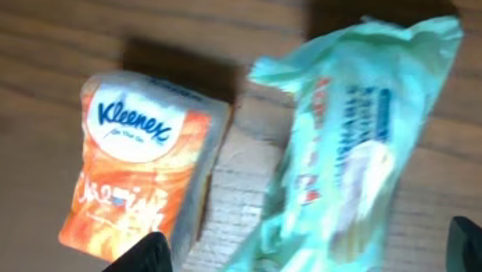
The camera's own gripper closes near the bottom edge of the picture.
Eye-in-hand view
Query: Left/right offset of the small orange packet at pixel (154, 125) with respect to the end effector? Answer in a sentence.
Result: I'd say 2 inches left.
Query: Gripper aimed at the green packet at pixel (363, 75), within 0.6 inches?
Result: No.
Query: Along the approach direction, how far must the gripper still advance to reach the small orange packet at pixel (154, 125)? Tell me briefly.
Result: Approximately 3 inches.
